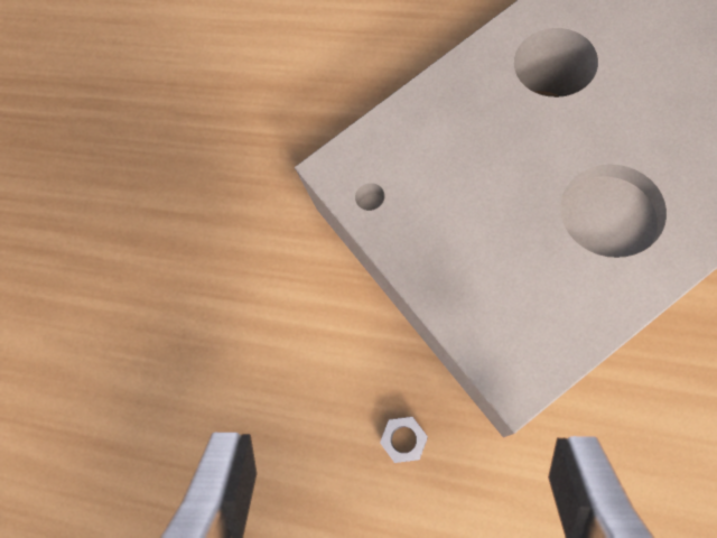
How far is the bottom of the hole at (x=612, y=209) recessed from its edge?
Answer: 10mm
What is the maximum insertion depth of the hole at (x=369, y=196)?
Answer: 10mm
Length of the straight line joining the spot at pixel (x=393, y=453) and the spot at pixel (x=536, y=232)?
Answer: 99mm
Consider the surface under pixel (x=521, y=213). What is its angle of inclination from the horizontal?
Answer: 0°
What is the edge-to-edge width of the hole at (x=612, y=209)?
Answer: 36mm
